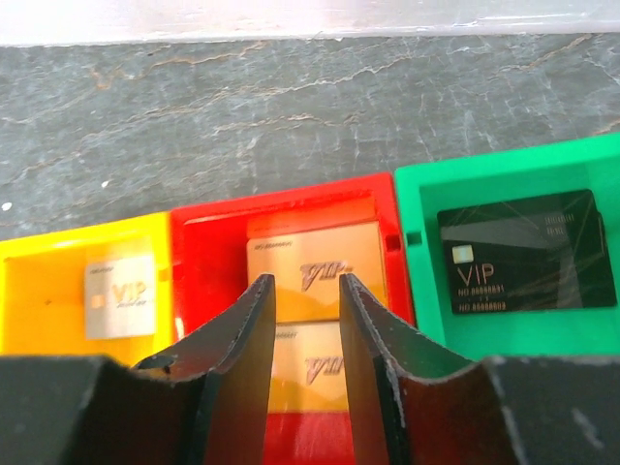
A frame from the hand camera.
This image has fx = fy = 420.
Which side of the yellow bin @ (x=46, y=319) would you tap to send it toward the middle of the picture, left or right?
Left
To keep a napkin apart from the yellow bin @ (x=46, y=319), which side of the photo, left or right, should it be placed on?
Right
